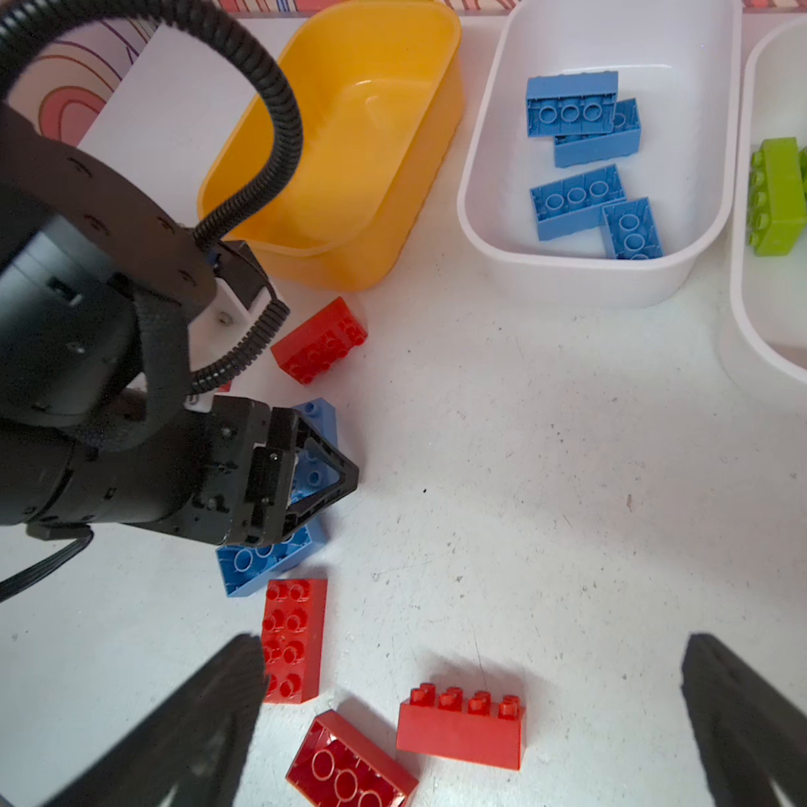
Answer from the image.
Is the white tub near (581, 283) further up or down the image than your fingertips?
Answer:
up
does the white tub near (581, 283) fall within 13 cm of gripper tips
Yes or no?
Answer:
no
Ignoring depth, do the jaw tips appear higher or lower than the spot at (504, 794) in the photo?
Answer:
higher
